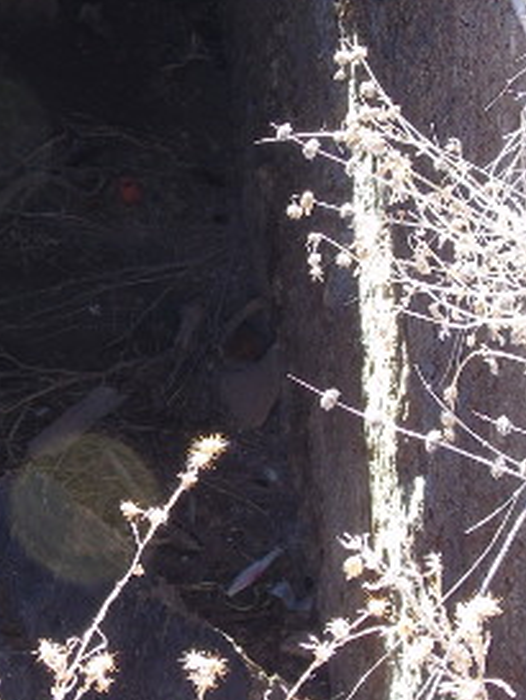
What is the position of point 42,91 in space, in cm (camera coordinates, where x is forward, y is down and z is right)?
(506, -80, -68)

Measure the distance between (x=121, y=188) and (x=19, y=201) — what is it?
1.01 ft

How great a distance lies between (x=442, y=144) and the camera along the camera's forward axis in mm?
3265

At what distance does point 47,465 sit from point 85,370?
39 cm

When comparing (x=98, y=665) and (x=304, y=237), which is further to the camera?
(x=304, y=237)

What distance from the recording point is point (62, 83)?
5082 mm

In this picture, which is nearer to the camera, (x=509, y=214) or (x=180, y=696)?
(x=509, y=214)

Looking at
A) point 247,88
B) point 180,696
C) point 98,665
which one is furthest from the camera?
point 247,88

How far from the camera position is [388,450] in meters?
3.72

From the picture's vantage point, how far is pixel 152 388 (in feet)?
15.1

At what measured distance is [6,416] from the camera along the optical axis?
451 centimetres

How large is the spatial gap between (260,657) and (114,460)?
65 cm

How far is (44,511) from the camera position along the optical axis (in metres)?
4.21

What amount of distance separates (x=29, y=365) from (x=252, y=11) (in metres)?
1.21

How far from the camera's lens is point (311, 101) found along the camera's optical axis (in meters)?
4.17

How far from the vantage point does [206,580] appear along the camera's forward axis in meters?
4.30

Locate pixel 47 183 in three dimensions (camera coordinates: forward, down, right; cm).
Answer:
(491, -50, -64)

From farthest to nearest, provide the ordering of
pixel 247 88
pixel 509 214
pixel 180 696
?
1. pixel 247 88
2. pixel 180 696
3. pixel 509 214

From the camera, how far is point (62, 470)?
4348 millimetres

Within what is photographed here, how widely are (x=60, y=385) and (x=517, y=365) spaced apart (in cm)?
186

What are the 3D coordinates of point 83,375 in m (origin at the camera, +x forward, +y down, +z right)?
(4.62, 0.07, -0.50)

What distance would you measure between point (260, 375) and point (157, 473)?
407mm
